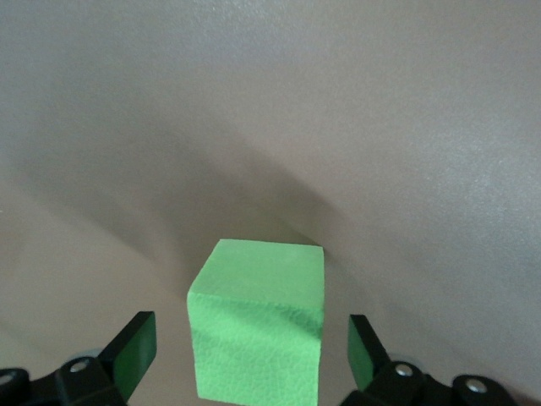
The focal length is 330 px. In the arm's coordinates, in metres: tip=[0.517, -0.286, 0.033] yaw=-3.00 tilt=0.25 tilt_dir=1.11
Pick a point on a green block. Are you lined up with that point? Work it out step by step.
Green block: pixel (258, 317)
Spot straight below the gripper: (252, 330)
Gap right in the image ~ 0.008 m
Gap up in the image ~ 0.025 m
Image right, in the arm's axes = (cos(yaw), sin(yaw)) = (cos(-3.00), sin(-3.00)) = (-0.990, -0.141)
Image up, in the arm's axes = (-sin(yaw), cos(yaw)) = (0.141, -0.990)
Move = gap right * image right + gap up * image up = 0.008 * (-0.990, -0.141) + 0.025 * (0.141, -0.990) = (-0.004, -0.026) m
Target = tip + move = (0.517, -0.286) + (-0.004, -0.026) = (0.513, -0.312) m
Distance to move = sqrt((-0.004)**2 + (-0.026)**2) = 0.026 m
Lined up (within 0.02 m)? 0.026 >= 0.02, so no
